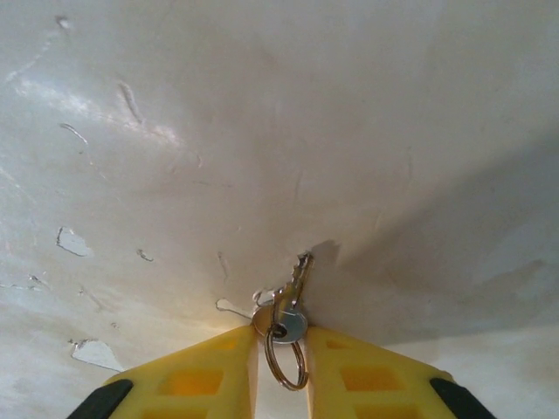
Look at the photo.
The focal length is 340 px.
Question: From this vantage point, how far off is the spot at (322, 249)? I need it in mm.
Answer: 73

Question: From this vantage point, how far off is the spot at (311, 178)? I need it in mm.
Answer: 64

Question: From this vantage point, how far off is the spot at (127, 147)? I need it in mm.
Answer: 62

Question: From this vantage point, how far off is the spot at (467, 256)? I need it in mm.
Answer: 73

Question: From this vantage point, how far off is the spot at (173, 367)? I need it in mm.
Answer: 69

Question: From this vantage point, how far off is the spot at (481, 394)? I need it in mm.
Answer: 102

